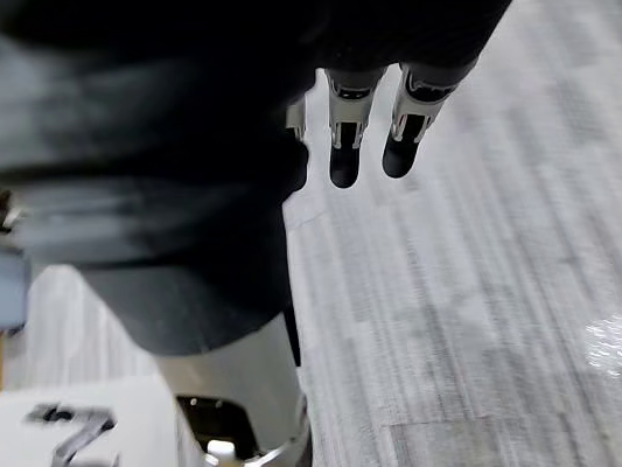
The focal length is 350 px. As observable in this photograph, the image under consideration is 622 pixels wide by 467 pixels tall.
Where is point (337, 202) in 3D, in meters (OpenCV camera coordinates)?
(0.060, -0.067, 0.776)

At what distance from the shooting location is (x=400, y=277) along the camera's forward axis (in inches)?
25.30

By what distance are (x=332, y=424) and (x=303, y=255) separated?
36.6 centimetres

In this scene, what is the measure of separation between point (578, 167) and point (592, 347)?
0.836ft

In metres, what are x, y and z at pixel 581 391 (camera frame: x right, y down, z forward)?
(0.364, 0.213, 0.452)

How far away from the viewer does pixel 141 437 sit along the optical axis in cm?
95.0

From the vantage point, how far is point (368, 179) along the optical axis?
2.408 feet

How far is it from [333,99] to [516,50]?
24.29 inches

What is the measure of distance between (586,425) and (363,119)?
0.543 metres

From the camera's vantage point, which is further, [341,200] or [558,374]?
[341,200]

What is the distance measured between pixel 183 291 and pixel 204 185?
0.065 ft

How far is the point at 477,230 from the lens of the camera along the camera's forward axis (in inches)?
22.38

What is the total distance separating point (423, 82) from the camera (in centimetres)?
10.7

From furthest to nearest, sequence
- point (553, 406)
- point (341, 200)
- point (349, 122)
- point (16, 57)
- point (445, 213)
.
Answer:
1. point (341, 200)
2. point (445, 213)
3. point (553, 406)
4. point (349, 122)
5. point (16, 57)

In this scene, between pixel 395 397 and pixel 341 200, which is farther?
pixel 341 200

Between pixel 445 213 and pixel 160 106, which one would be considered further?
pixel 445 213

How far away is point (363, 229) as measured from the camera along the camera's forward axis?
71.8cm

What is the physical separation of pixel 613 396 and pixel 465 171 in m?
0.382

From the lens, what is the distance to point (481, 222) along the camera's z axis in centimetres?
56.6

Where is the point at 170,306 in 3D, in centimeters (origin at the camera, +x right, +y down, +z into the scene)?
(-2.5, 1.3, 6.4)

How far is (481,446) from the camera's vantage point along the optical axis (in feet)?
1.694

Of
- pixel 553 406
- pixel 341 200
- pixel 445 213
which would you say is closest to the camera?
pixel 553 406

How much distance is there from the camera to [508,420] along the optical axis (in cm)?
50.0
